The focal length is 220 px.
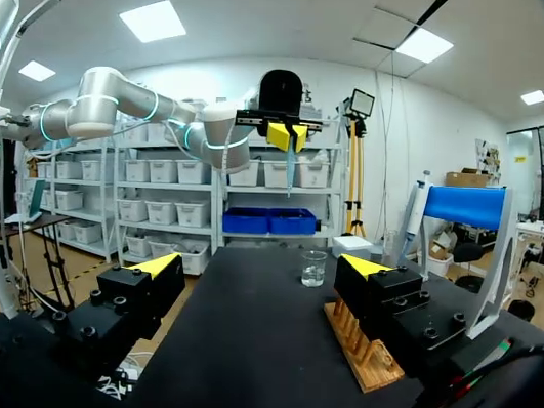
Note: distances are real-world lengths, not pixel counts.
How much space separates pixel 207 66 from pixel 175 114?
2.292 metres

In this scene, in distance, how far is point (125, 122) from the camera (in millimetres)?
1825

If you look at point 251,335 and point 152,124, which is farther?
point 152,124

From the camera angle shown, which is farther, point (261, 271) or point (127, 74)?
point (127, 74)

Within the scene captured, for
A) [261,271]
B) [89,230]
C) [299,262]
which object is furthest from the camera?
[89,230]

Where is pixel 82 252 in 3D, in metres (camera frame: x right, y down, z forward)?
(-2.460, 0.734, 1.971)

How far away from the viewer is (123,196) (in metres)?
2.311

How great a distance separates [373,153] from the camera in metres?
2.495

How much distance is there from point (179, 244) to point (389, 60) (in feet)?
11.218

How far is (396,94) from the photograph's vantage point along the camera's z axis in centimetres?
245.2

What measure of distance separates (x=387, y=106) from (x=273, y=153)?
1.777 metres

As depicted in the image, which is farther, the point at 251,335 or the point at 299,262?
the point at 299,262

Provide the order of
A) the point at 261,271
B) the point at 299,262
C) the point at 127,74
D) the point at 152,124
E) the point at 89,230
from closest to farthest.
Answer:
1. the point at 261,271
2. the point at 299,262
3. the point at 152,124
4. the point at 89,230
5. the point at 127,74

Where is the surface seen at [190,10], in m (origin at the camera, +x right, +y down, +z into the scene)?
(-0.772, -1.824, 1.326)

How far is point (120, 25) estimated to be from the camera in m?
1.237

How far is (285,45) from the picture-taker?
2.061m

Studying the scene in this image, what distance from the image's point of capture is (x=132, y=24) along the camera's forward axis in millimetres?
1254

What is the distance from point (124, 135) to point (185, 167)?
848 millimetres

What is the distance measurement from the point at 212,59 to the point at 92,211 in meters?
2.627

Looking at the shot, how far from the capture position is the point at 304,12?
1.440m

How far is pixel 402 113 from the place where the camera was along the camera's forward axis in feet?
8.144

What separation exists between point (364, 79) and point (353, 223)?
1947 mm

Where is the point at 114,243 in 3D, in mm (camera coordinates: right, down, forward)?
(-1913, 542, 2106)
